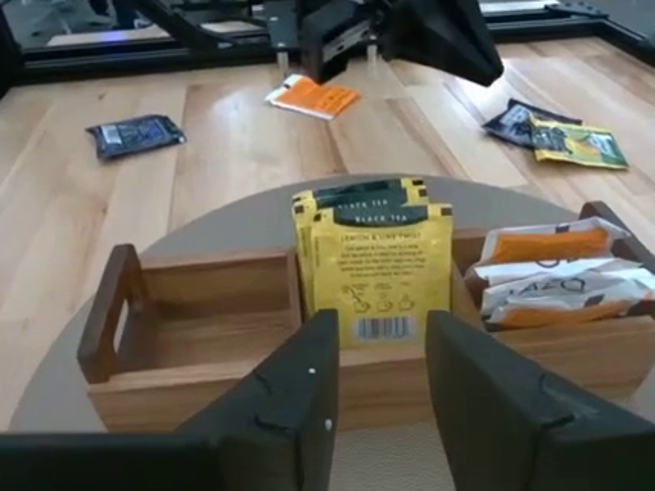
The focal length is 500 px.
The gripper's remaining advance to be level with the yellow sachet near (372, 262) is 11.9 cm.
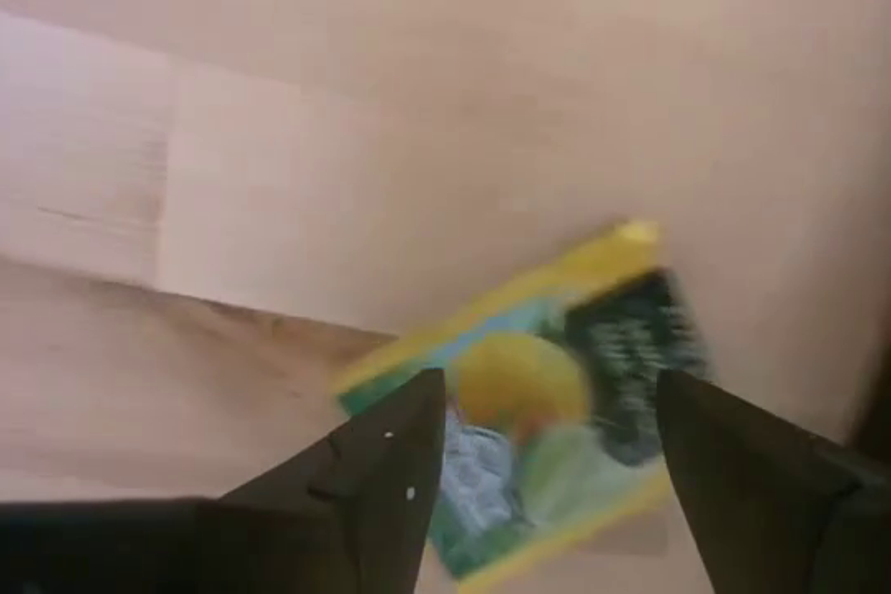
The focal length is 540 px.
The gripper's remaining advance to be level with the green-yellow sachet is 0.9 cm.
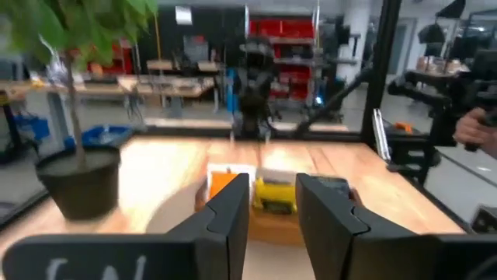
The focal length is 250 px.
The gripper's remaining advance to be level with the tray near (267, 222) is 20.1 cm.
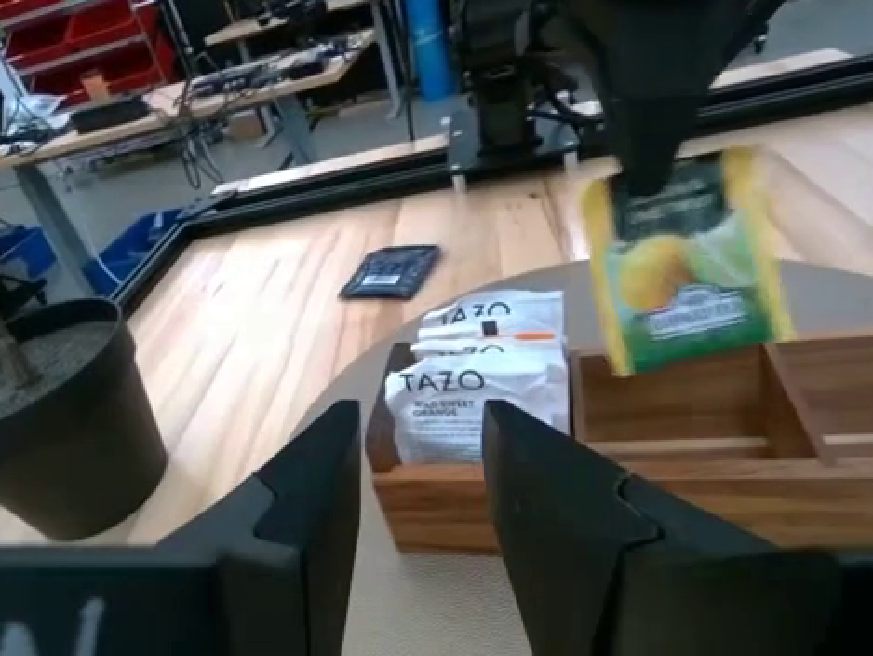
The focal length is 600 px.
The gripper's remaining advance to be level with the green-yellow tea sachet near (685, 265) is 12.5 cm.
